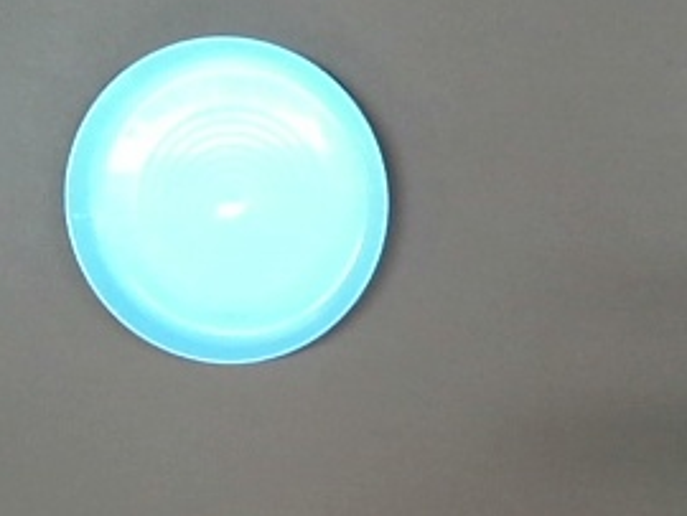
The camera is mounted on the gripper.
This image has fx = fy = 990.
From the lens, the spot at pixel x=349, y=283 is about 578 mm away.
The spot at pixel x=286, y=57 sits 567 mm from the camera.
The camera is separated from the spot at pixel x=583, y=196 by 570 mm.
